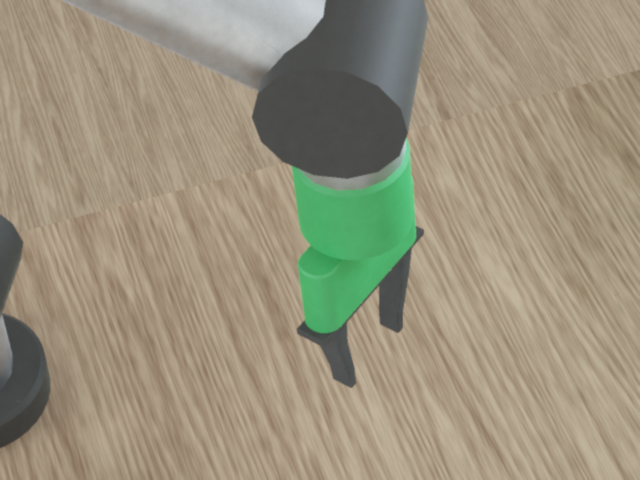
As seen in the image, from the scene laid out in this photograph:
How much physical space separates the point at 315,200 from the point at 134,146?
1484mm

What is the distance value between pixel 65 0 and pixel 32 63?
1.69m

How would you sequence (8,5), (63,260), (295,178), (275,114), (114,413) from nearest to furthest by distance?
(275,114), (295,178), (114,413), (63,260), (8,5)

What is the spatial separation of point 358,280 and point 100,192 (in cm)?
137.9

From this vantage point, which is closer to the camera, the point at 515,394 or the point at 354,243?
the point at 354,243

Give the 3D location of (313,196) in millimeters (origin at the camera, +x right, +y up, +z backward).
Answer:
(-4, 27, -1051)

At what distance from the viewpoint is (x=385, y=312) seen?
121.3 cm

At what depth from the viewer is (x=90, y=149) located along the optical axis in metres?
2.50

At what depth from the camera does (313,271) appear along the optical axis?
3.553 feet

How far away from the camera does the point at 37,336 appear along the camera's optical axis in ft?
4.37

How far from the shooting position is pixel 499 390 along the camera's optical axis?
1333mm

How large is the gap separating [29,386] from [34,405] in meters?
0.01

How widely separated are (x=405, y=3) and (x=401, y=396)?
1.373 ft

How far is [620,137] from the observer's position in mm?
1503

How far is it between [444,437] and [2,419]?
332 mm

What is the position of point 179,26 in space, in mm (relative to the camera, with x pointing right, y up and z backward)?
(-78, 119, -958)

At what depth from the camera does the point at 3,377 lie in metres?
1.29

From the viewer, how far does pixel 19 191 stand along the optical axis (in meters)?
2.45

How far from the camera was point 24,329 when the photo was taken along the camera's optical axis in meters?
1.33

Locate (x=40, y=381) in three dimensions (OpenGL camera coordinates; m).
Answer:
(-0.212, -0.107, -1.304)

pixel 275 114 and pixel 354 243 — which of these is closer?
pixel 275 114

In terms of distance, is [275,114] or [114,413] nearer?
[275,114]

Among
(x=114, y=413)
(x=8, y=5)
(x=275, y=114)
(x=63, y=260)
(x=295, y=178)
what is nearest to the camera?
(x=275, y=114)
